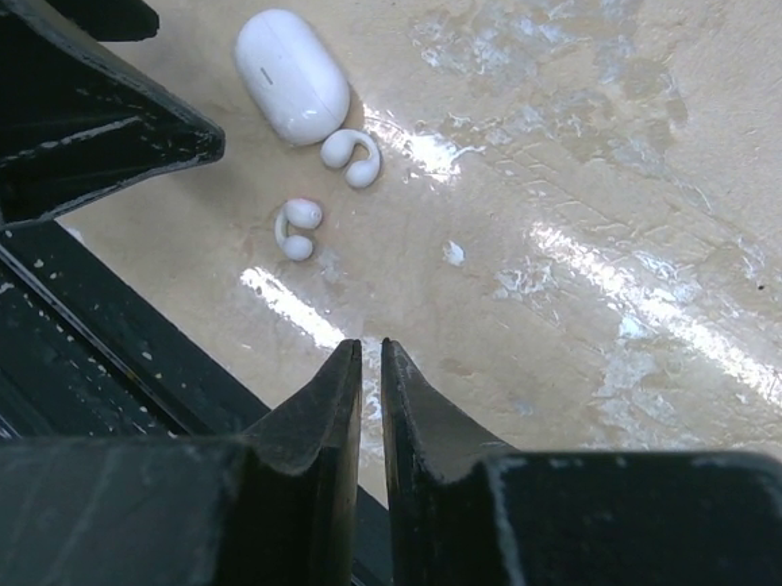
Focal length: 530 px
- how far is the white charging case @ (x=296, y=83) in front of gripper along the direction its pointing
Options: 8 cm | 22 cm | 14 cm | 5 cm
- 14 cm
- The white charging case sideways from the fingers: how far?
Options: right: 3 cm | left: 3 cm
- left: 3 cm
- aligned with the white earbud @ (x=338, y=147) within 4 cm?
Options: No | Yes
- Yes
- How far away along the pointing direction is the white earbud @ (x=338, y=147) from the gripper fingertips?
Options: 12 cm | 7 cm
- 12 cm
